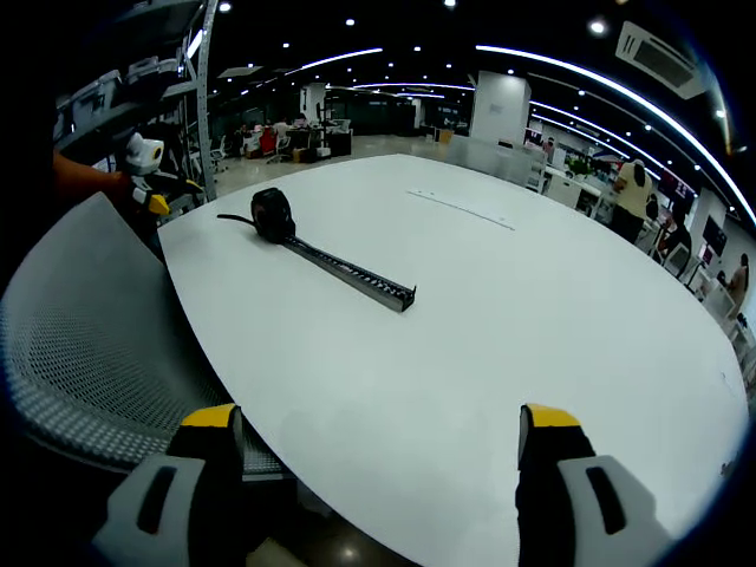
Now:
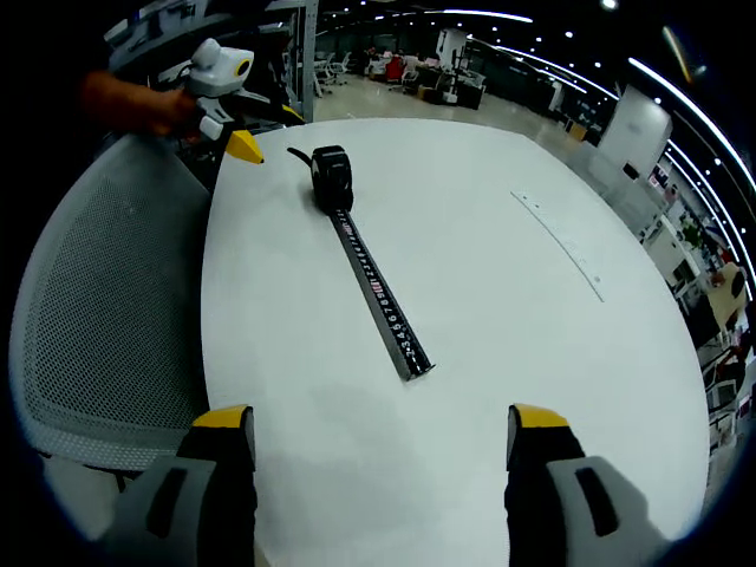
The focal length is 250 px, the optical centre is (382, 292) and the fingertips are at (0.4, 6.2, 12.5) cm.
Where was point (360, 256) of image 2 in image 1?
[321, 256]
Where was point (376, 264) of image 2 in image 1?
[336, 256]
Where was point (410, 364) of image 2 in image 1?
[397, 298]
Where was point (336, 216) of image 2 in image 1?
[287, 242]
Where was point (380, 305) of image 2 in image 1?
[353, 275]
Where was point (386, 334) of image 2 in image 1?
[367, 290]
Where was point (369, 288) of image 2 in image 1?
[337, 271]
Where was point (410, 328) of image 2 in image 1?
[385, 279]
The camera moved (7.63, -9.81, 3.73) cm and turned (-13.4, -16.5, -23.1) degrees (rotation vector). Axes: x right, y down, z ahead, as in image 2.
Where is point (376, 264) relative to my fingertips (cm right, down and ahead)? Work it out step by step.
Same point in image 1: (336, 256)
Lens distortion: small
Without the rotation = (336, 256) rotated by (13.4, 16.5, 23.1) degrees = (438, 193)
Parallax in y = 193 - 264 = -71 px
Pixels from centre = 193 - 292 = -99 px
Depth = (focal length * move down - pixels from centre * move ahead) / parallax = (250 * (-9.81) - (-99) * 3.73) / (-71) = (-2452.5 - (-369.27)) / (-71) = -2083.23 / (-71) = 29.3 cm
Right of the camera = (x - centre x) * depth / focal length = (376 - 382) * 29.3 / 250 = -0.7 cm
Down from the camera = (y - centre y) * depth / focal length = (264 - 292) * 29.3 / 250 = -3.3 cm
Offset = (right, down, depth) - fingertips = (-0.7, -3.3, 29.3) - (0.4, 6.2, 12.5) = (-1.1, -9.5, 16.8) cm
Would the fingertips close on that exact spot? no
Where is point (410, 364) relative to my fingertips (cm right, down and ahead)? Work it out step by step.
Same point in image 1: (397, 298)
Lens distortion: small
Without the rotation = (397, 298) rotated by (13.4, 16.5, 23.1) degrees = (480, 260)
Parallax in y = 260 - 364 = -104 px
Pixels from centre = 260 - 292 = -32 px
Depth = (focal length * move down - pixels from centre * move ahead) / parallax = (250 * (-9.81) - (-32) * 3.73) / (-104) = (-2452.5 - (-119.36)) / (-104) = -2333.14 / (-104) = 22.4 cm
Right of the camera ~ 2.6 cm
Down from the camera ~ 6.7 cm
Offset = (right, down, depth) - fingertips = (2.6, 6.7, 22.4) - (0.4, 6.2, 12.5) = (2.2, 0.5, 9.9) cm
Would the fingertips close on that exact spot? no
